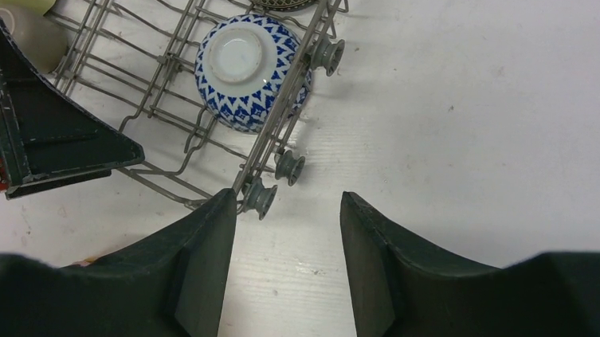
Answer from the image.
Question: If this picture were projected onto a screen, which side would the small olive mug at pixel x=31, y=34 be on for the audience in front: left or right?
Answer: left

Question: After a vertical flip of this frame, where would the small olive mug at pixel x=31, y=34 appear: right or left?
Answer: left

